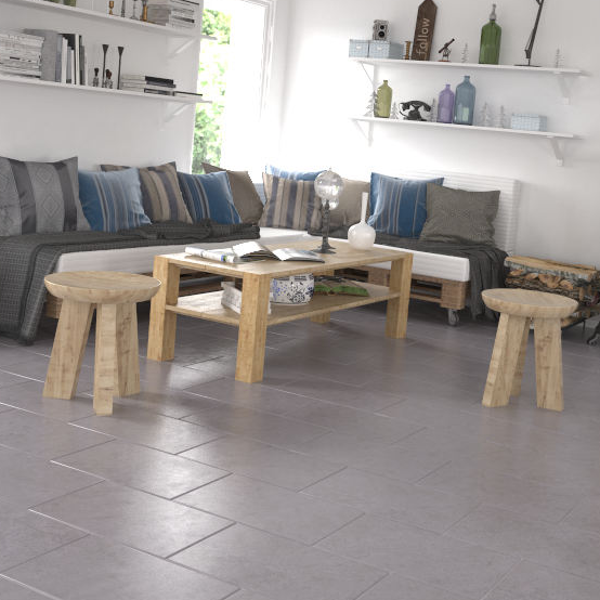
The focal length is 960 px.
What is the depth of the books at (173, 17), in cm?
603.5
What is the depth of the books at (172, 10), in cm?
602.2
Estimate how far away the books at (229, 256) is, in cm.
457.0
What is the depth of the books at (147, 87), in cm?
591.0
